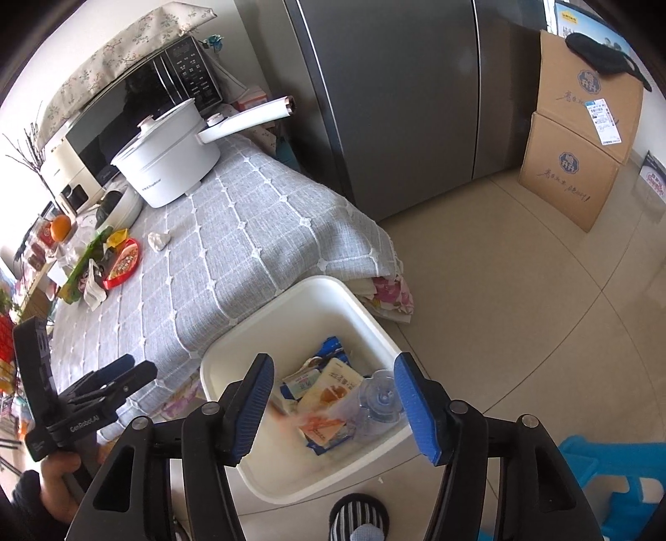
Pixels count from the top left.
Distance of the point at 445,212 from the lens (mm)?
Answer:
Maybe 665 millimeters.
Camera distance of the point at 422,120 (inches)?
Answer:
Maybe 17.7 inches.
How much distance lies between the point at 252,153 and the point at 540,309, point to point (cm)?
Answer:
73.7 centimeters
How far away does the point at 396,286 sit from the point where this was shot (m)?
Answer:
0.437 meters.
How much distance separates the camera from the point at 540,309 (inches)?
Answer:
Somewhere near 18.2 inches.
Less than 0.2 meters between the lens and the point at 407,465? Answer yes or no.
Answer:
No
